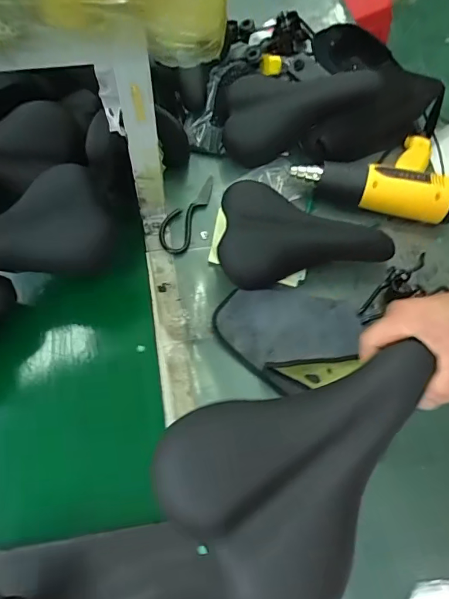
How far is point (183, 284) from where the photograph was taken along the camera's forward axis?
659 millimetres

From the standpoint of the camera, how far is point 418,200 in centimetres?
69.3

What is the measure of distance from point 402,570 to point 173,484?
363 millimetres

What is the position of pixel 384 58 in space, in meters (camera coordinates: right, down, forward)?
(0.328, -0.494, 0.927)

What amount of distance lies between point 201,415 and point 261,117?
57.0cm

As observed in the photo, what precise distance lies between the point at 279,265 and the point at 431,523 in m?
0.38

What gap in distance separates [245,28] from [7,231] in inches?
28.15

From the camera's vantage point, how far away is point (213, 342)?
609 millimetres

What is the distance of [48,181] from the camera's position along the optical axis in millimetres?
574

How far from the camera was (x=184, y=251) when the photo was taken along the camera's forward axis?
2.254ft

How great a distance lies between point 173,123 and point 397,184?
362mm

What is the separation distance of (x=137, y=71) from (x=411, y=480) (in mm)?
579

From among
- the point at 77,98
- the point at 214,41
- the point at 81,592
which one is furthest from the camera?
the point at 77,98

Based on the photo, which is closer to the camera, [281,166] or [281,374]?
[281,374]

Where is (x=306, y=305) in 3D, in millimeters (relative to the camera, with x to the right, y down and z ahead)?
(117, 10, 631)

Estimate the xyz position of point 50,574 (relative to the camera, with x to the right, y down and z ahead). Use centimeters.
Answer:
(-18.4, 29.0, 44.6)

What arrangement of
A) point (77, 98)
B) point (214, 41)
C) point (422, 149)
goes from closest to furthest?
point (214, 41), point (77, 98), point (422, 149)

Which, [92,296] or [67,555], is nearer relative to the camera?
[67,555]

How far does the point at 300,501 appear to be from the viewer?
290mm

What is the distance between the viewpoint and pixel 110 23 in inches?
17.34

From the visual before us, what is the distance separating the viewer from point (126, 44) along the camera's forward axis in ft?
1.53

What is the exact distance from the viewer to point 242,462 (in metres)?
0.29
